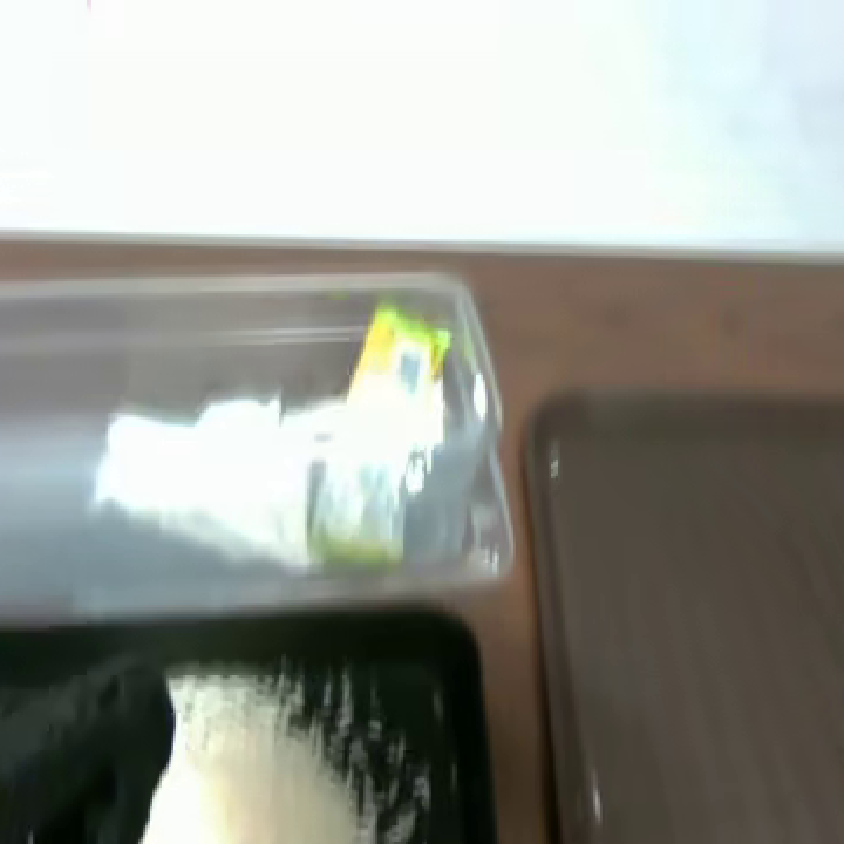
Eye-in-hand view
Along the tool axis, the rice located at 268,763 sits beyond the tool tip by 15.2 centimeters.
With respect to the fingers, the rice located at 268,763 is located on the left.
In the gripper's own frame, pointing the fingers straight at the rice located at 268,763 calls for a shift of 9.9 centimeters left and 19.6 centimeters down.
